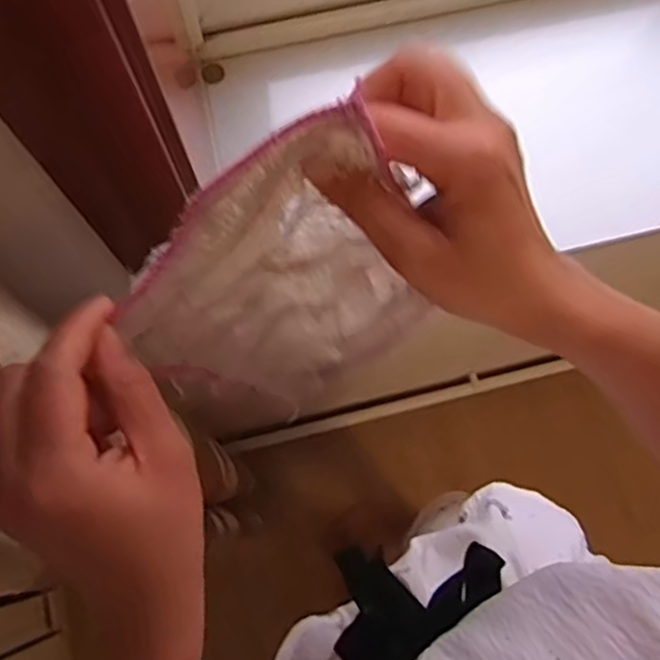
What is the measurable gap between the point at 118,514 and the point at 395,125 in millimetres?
191

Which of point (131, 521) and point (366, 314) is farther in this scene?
point (366, 314)

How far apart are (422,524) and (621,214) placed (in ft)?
1.880

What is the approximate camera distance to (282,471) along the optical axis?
150.9 centimetres

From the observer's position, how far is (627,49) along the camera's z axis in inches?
34.34

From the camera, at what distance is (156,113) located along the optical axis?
12.71 inches

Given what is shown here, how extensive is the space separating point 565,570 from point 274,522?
1222 millimetres

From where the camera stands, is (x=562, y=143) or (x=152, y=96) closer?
(x=152, y=96)

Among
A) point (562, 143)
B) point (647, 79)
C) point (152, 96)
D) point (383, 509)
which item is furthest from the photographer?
point (383, 509)

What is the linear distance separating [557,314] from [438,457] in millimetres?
1262

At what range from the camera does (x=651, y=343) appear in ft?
1.099

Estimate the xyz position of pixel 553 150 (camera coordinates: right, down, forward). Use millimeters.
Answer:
(341, -274, 1037)

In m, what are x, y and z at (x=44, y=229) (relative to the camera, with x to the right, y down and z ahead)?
(-0.175, -0.062, 0.424)

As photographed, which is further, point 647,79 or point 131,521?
point 647,79

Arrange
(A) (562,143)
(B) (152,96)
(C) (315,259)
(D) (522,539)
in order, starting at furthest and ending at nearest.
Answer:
(A) (562,143)
(D) (522,539)
(C) (315,259)
(B) (152,96)

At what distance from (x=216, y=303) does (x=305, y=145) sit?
113 mm

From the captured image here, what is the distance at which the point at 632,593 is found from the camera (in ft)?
0.995

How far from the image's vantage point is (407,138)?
27.1 cm

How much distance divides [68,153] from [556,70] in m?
0.797

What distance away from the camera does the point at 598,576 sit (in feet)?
1.083

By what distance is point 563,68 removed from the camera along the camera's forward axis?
36.65 inches

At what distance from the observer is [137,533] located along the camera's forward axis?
0.283m

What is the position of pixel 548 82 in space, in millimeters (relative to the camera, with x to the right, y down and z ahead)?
(309, -349, 959)
